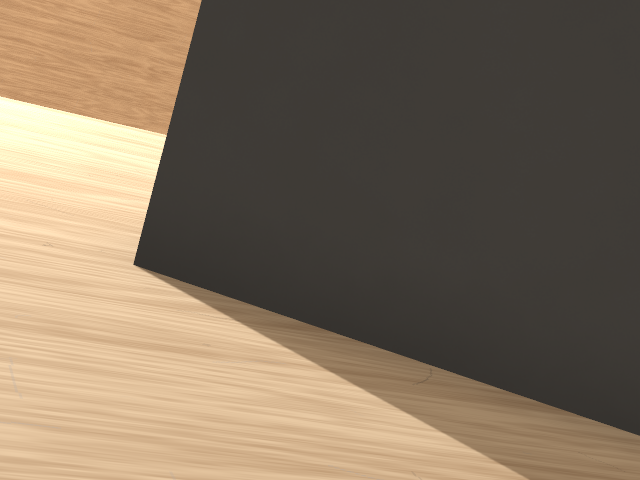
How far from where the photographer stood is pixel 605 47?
399 mm

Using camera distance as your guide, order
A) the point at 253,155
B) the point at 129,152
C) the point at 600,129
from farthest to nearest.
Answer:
the point at 129,152 → the point at 253,155 → the point at 600,129

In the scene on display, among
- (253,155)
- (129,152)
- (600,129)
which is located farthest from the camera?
(129,152)

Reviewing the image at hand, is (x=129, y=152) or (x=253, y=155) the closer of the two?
(x=253, y=155)

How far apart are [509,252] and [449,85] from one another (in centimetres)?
6.5

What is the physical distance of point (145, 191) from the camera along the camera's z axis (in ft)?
1.985

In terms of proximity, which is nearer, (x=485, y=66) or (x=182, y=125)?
(x=485, y=66)

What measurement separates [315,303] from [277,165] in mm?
55

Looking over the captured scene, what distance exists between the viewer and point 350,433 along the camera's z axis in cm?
33.0

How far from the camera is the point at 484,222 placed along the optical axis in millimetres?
416

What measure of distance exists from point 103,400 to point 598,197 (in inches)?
7.80

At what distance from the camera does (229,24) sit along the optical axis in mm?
427

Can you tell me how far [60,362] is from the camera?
1.047 ft

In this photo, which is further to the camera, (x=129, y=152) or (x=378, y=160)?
(x=129, y=152)

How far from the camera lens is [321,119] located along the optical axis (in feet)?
1.391

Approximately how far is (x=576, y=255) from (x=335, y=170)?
3.70 inches

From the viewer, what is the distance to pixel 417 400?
0.379 metres

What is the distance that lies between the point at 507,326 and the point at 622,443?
0.190 ft

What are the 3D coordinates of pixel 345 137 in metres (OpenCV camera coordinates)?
(0.010, -0.038, 0.423)

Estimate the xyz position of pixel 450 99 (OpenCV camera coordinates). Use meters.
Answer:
(0.048, -0.051, 0.413)

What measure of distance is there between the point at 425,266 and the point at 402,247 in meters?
0.011

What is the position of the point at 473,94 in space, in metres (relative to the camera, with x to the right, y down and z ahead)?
(0.056, -0.053, 0.411)

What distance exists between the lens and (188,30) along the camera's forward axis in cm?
321.4
